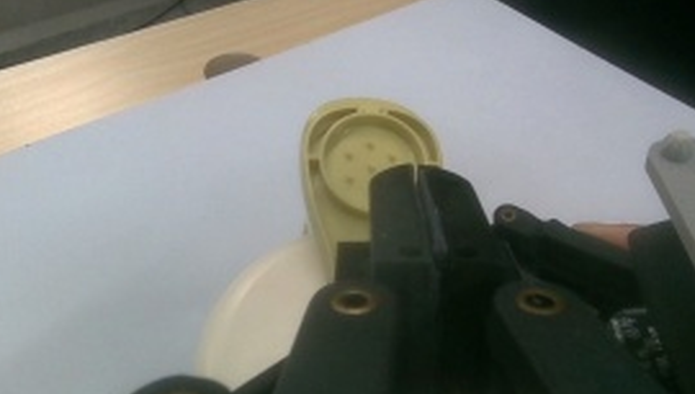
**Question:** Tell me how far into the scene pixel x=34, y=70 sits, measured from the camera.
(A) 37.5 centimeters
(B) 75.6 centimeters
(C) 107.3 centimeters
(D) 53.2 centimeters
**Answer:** A

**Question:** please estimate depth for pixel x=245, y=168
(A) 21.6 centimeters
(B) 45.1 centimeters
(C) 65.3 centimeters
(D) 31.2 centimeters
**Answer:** D

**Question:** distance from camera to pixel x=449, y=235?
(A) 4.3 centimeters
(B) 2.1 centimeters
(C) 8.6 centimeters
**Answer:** C

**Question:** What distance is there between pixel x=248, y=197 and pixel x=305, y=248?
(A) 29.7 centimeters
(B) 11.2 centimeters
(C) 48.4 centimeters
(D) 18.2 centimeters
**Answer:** D

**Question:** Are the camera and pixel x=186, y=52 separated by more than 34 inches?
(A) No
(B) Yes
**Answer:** A

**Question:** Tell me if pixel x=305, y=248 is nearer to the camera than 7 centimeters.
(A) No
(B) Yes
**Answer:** A

